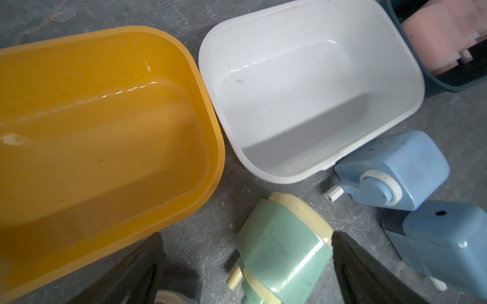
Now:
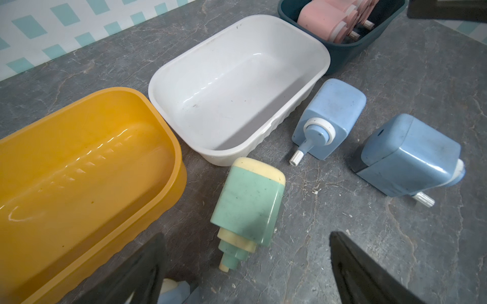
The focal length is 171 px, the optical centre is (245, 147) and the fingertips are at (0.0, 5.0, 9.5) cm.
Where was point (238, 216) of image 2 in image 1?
[278, 274]
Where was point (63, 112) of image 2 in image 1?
[78, 41]
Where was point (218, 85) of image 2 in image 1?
[273, 64]
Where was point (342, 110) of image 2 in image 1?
[421, 180]
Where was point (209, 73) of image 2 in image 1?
[269, 46]
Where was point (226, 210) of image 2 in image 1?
[267, 262]
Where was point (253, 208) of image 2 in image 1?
[298, 270]
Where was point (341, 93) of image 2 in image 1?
[427, 157]
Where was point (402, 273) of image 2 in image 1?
out of view
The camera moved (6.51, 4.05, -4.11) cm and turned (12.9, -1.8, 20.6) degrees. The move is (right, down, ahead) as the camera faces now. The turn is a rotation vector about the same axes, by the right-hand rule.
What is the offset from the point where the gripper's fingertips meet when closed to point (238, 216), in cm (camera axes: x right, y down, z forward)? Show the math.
Match in image 1: (278, 274)
Lens distortion: small
Corrected for the turn = (278, 274) rotated by (-12.9, 1.8, -20.6) degrees = (352, 320)
Disparity in x = 352 - 238 = 114 px
Pixels from centre = 352 - 245 = 107 px
Depth = (focal length × move right - pixels from centre × move ahead) / disparity = (171 × 6.51 - 107 × (-4.11)) / 114 = (1113.21 - (-439.77)) / 114 = 1552.98 / 114 = 13.6 cm
Right of the camera ≈ -0.6 cm
Down from the camera ≈ 5.2 cm
Offset = (right, down, depth) - fingertips = (-0.6, 5.2, 13.6) - (0.0, 5.0, 9.5) = (-0.6, 0.2, 4.1) cm
Would the fingertips close on that exact spot? no
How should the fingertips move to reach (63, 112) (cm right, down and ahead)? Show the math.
Match in image 1: (78, 41)
Lens distortion: small
Corrected for the turn = (78, 41) rotated by (-12.9, 1.8, -20.6) degrees = (81, 146)
Disparity in y = 146 - 112 = 34 px
Pixels from centre = 146 - 147 = -1 px
Depth = (focal length × move down - pixels from centre × move ahead) / disparity = (171 × 4.05 - (-1) × (-4.11)) / 34 = (692.55 - 4.11) / 34 = 688.44 / 34 = 20.2 cm
Right of the camera ≈ -21.7 cm
Down from the camera ≈ -3.9 cm
Offset = (right, down, depth) - fingertips = (-21.7, -3.9, 20.2) - (0.0, 5.0, 9.5) = (-21.7, -8.9, 10.7) cm
Would the fingertips close on that exact spot? no
